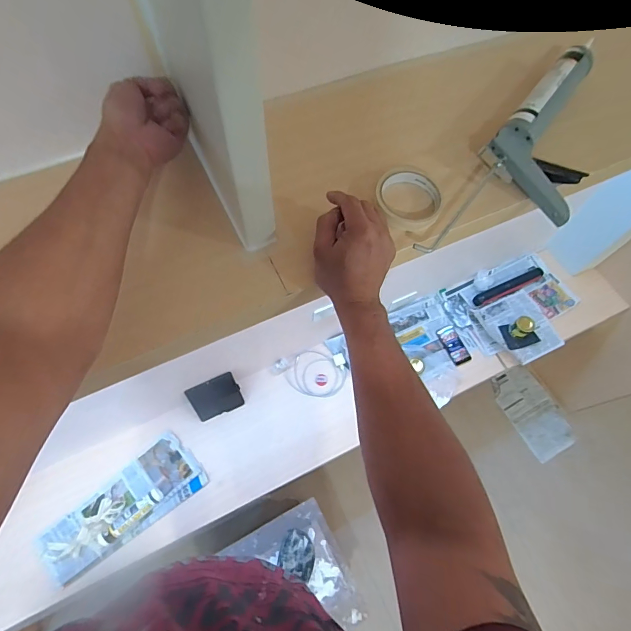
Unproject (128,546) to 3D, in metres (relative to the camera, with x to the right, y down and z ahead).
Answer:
(-0.581, 0.720, 1.197)

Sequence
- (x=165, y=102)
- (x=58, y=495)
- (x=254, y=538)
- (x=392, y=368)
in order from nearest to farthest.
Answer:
(x=392, y=368) < (x=165, y=102) < (x=58, y=495) < (x=254, y=538)

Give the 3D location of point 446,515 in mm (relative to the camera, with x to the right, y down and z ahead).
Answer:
(108, 164, 317)

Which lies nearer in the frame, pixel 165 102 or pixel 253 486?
pixel 165 102

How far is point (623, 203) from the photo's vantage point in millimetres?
1337

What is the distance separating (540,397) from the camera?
2027mm

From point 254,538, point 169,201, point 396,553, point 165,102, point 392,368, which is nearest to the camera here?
point 396,553

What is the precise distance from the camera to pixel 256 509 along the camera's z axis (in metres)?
1.837

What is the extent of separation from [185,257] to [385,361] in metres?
0.272

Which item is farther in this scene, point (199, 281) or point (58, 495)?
point (58, 495)

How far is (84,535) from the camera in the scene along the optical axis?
3.852 feet

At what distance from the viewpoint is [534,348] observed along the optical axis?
145.1 centimetres

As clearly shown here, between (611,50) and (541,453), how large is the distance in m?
1.887

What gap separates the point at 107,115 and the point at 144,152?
0.160ft

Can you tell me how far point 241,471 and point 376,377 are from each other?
1.071m

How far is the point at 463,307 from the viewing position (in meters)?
1.535

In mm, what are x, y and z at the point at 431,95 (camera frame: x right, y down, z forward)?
(179, -340, 596)

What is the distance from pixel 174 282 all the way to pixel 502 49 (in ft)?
2.157

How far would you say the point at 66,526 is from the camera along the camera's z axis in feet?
3.898

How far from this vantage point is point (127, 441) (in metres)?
1.274

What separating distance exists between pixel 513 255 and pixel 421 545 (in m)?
1.538

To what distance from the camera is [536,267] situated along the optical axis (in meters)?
1.534

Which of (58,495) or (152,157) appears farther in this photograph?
(58,495)
